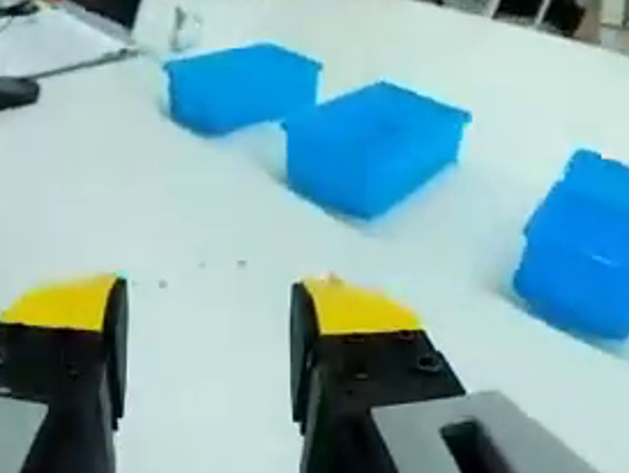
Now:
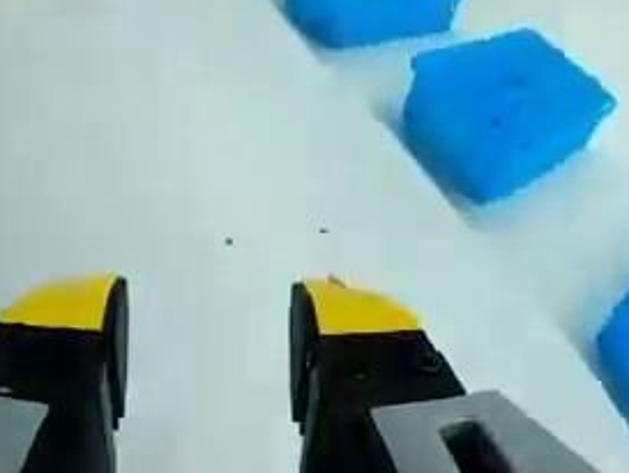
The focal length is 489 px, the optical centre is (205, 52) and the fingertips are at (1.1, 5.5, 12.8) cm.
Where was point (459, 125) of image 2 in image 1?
[333, 164]
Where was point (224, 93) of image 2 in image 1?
[131, 182]
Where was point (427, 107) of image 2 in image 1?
[302, 156]
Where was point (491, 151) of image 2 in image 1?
[365, 177]
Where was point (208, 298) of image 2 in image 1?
[157, 330]
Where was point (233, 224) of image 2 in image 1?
[162, 271]
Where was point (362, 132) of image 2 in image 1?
[253, 189]
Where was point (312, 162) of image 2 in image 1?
[216, 217]
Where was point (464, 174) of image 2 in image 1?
[345, 199]
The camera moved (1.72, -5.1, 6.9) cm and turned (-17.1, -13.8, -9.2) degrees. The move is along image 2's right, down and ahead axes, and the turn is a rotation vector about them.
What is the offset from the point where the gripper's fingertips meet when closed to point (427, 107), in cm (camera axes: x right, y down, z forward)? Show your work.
Match in image 1: (302, 156)
Lens distortion: large, but it has little effect on this depth
Without the rotation = (302, 156) rotated by (17.1, 13.8, 9.2) degrees = (422, 35)
Parallax in y = 35 − 107 = -72 px
Pixels from centre = 35 − 52 = -17 px
Depth = (focal length × move down − pixels from centre × move ahead) / parallax = (489 × (-5.1) − (-17) × 6.9) / (-72) = (-2493.9 − (-117.3)) / (-72) = -2376.6 / (-72) = 33.0 cm
Right of the camera ≈ 16.1 cm
Down from the camera ≈ 4.0 cm
Offset = (right, down, depth) − fingertips = (16.1, 4.0, 33.0) − (1.1, 5.5, 12.8) = (15.0, -1.5, 20.2) cm
Would closing now pinch that exact spot? no
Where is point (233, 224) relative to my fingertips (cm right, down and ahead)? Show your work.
Match in image 1: (162, 271)
Lens distortion: too large to triangulate
Estimated depth ≈ 28.5 cm
Right of the camera ≈ 1.7 cm
Down from the camera ≈ 10.5 cm
Offset = (right, down, depth) − fingertips = (1.7, 10.5, 28.5) − (1.1, 5.5, 12.8) = (0.6, 5.0, 15.7) cm
Would closing now pinch that exact spot? no
